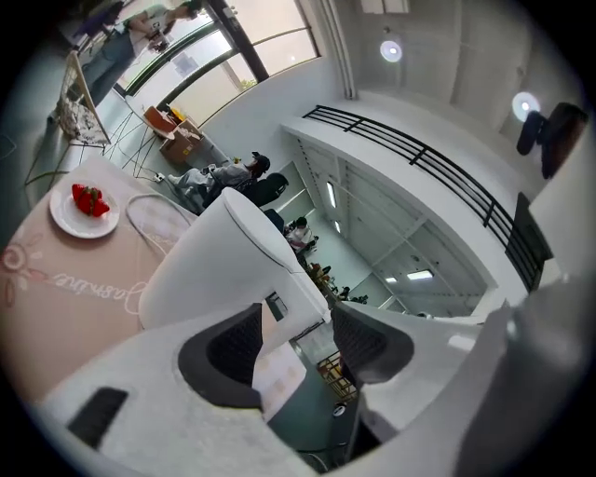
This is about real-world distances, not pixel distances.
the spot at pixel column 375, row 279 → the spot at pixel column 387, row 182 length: 3857 millimetres
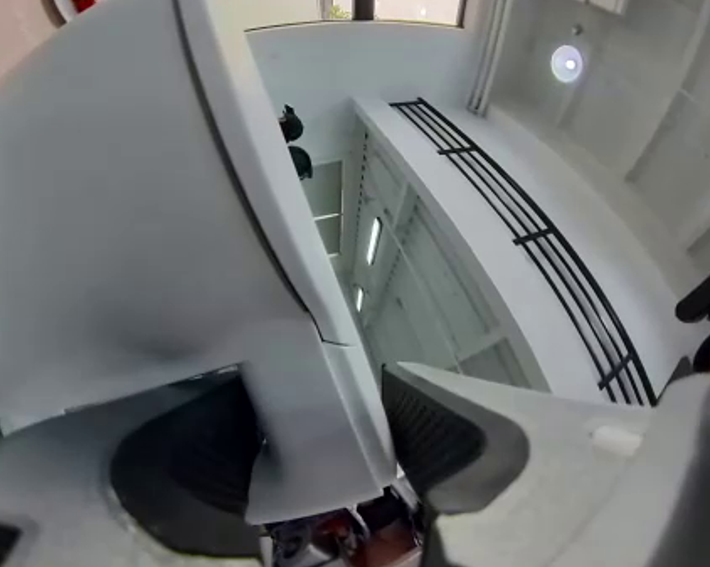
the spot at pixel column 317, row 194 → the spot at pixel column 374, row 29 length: 3276 millimetres
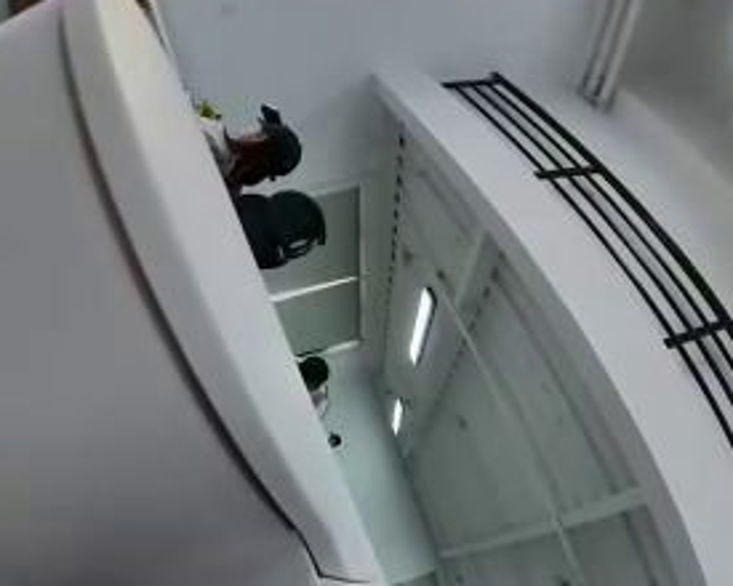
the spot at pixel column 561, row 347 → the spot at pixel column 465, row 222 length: 1380 millimetres
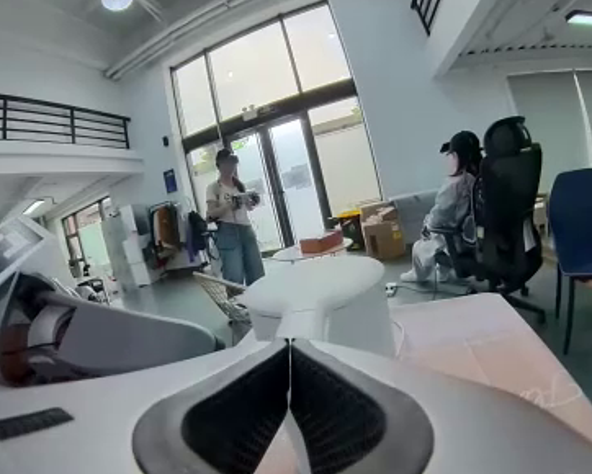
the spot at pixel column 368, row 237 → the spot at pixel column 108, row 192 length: 5737 millimetres
